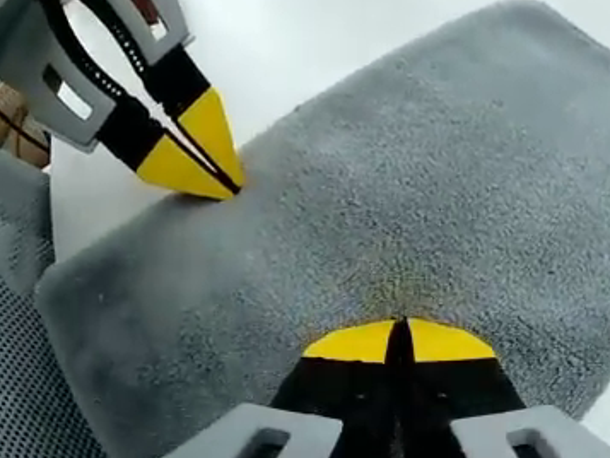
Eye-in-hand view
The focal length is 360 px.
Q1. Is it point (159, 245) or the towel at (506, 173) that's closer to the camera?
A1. The towel at (506, 173)

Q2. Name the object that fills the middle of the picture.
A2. It is a grey, fuzzy cloth that looks like a towel.

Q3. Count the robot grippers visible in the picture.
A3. There are two grippers in view.

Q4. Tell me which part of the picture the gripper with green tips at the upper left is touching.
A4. The upper-left gripper's tips are yellow, not green, and they are at the edge of the grey cloth.

